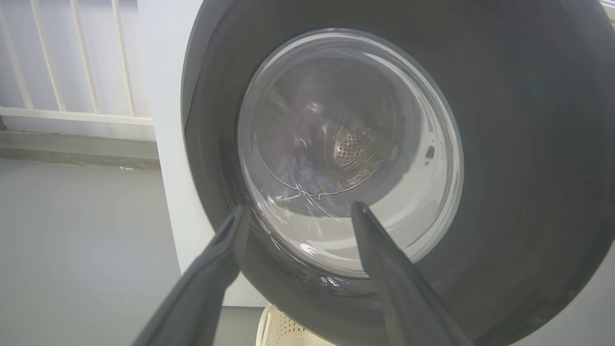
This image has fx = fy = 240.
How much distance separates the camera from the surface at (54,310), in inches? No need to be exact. Around 18 in.
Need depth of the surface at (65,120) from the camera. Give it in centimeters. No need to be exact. Its depth is about 103 cm.
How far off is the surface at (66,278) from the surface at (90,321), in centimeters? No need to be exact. Roughly 15 cm.
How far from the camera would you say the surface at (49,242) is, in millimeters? About 585 mm.
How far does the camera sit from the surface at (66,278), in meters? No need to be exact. Its depth is about 0.52 m.
